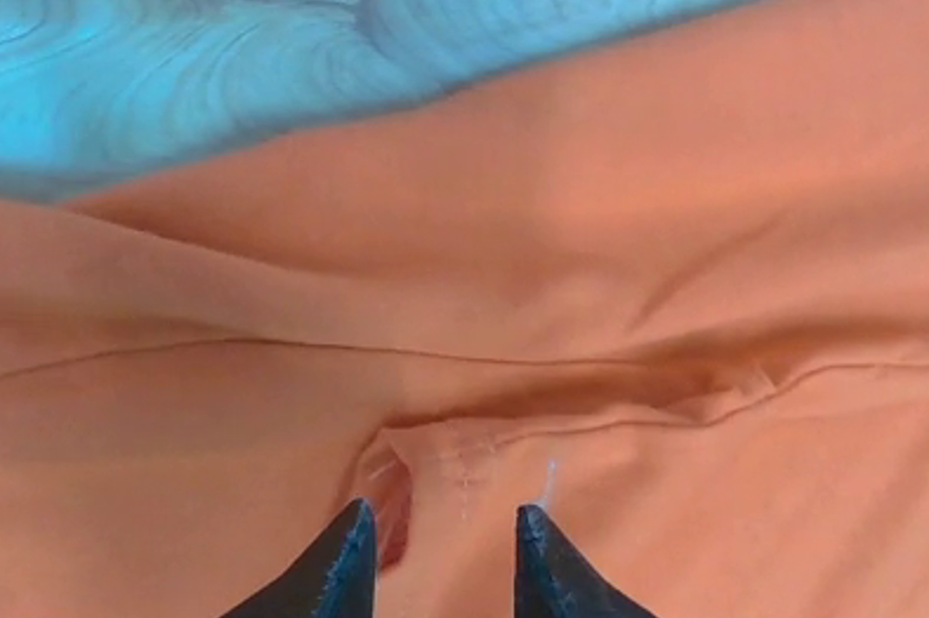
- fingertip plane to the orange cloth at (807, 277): 2.7 inches
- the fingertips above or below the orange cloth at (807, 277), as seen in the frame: below
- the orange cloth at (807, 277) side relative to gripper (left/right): right
